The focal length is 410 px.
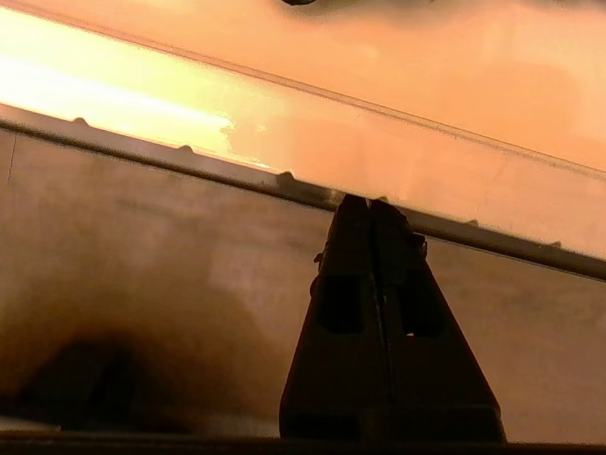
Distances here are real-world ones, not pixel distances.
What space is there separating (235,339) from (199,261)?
0.356ft

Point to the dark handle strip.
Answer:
[175, 165]

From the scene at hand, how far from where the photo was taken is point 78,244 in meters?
0.502

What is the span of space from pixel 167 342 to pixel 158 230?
14.2 cm

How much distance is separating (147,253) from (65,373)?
0.502 feet

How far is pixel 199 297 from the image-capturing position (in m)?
0.512

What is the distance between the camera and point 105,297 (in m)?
0.510

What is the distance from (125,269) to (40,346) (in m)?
0.143

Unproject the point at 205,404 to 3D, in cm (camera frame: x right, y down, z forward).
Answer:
(-12.4, 22.7, 52.9)

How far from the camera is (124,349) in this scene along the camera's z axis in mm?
521

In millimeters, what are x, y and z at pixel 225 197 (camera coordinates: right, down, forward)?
(-93, -36, 500)

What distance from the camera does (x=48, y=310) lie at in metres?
0.511

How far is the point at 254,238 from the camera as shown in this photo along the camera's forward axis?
50.5 centimetres

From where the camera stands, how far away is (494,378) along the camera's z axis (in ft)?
1.745

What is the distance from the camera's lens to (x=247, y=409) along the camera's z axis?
530 mm
